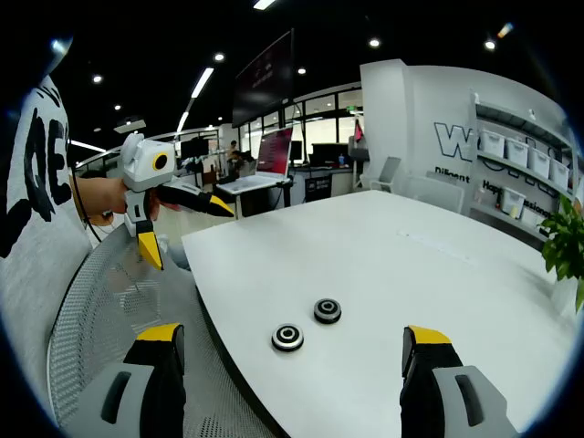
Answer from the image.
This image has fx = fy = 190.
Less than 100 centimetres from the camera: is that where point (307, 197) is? Nope.
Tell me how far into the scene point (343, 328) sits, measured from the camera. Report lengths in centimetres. It's 26.0 centimetres away.
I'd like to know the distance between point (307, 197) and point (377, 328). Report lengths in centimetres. Looks like 220.1 centimetres.
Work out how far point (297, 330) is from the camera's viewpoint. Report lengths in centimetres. It's 24.0 centimetres away.
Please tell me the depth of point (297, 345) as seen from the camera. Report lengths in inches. Estimated at 8.7 inches.
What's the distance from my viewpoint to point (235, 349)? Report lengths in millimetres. I'd say 225 millimetres.
